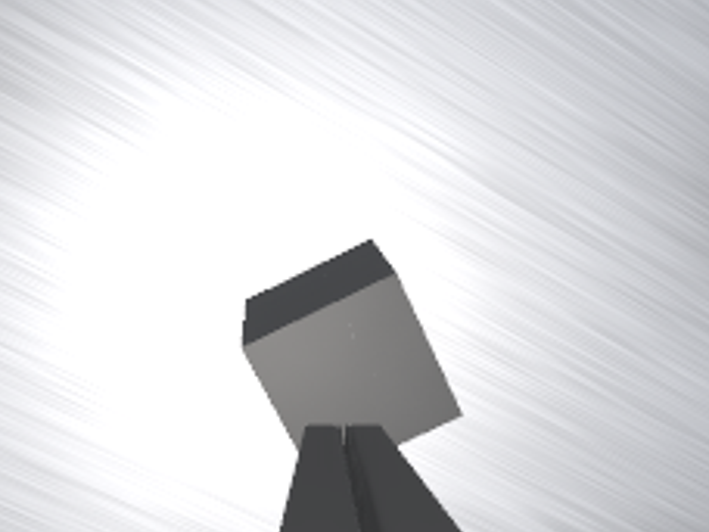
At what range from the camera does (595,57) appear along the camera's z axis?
19.1cm

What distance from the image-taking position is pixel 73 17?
0.172 metres

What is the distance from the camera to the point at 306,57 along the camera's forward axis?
0.181 meters

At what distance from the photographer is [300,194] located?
189 mm

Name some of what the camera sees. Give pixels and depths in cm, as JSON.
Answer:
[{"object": "cube", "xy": [346, 350], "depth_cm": 16.0}]

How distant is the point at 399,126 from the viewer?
0.618ft

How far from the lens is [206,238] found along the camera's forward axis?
189mm

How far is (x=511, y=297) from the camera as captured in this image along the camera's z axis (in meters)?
0.204

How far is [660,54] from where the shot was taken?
193mm
